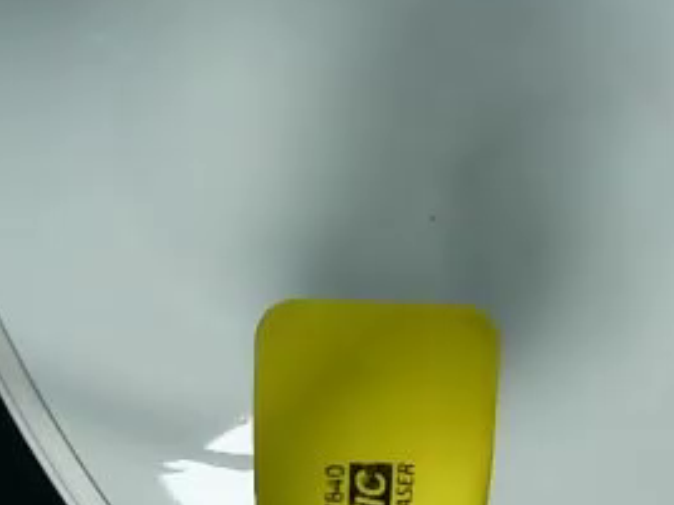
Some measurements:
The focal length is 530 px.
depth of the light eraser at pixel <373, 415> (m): 0.089
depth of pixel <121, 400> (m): 0.177
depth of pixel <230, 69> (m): 0.185
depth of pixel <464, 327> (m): 0.094
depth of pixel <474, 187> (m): 0.182
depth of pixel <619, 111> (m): 0.185
